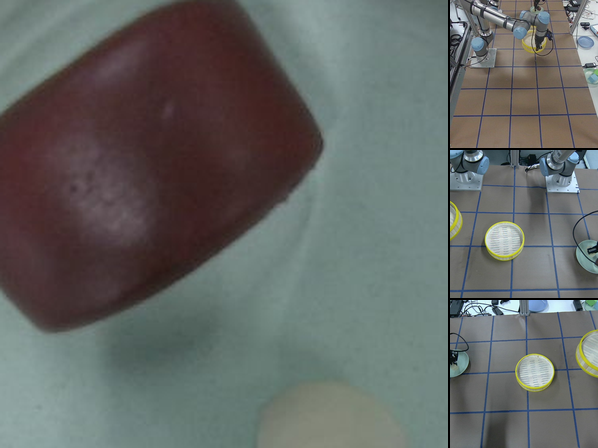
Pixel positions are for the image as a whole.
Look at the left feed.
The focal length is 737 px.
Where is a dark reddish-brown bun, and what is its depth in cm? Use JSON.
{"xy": [129, 181], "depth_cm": 10.8}
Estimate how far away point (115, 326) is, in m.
0.156
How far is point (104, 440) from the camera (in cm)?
16.4
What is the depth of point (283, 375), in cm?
16.0
